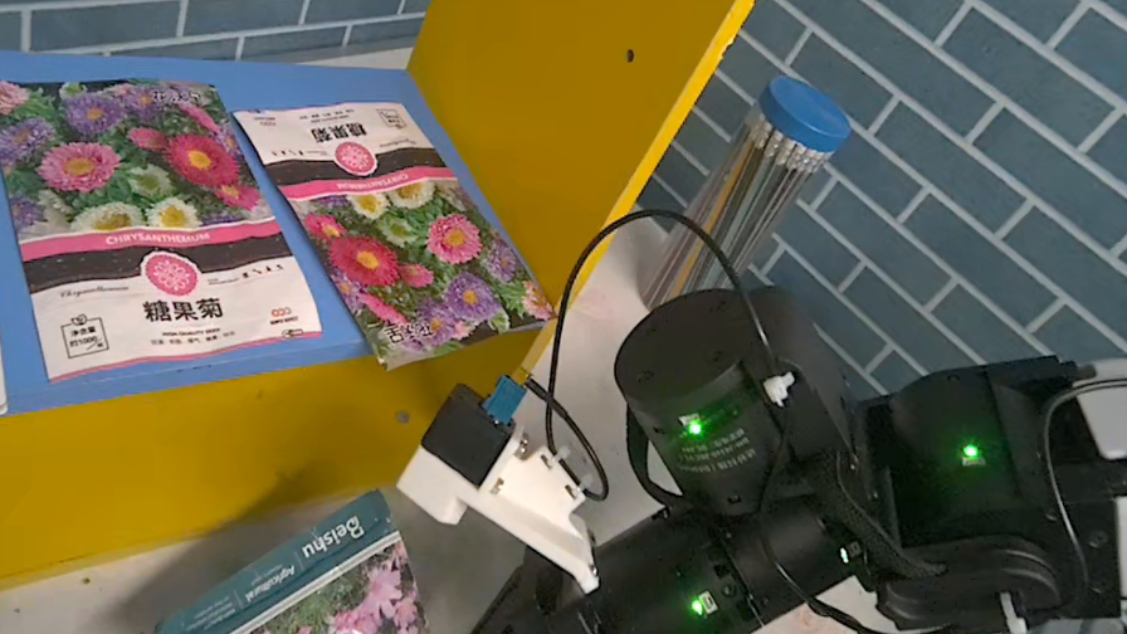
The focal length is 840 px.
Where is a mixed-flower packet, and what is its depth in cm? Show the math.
Location: (160, 269)
Opposite edges: (18, 237), (256, 185)
Apparent size = sqrt((256 - 18)**2 + (237 - 185)**2) = 244 px
Real size ~ 10.8 cm
Distance from the camera = focal length * real size / apparent size = 840 * 10.8 / 244 = 37.2 cm
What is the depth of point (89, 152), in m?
0.40
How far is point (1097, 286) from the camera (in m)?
0.64
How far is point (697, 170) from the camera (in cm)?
85.3
